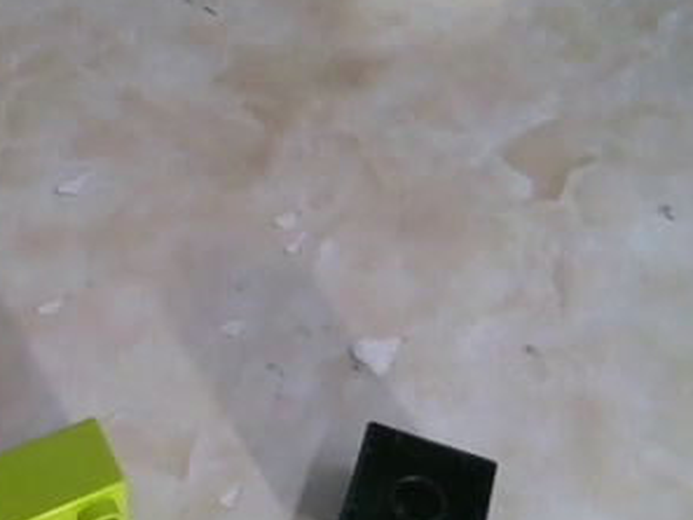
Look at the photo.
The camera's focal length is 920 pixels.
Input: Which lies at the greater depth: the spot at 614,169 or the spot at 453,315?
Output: The spot at 614,169 is more distant.
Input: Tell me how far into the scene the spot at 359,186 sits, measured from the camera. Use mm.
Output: The camera is 319 millimeters from the spot at 359,186.
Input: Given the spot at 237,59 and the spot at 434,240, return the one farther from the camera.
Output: The spot at 237,59 is the farther one.
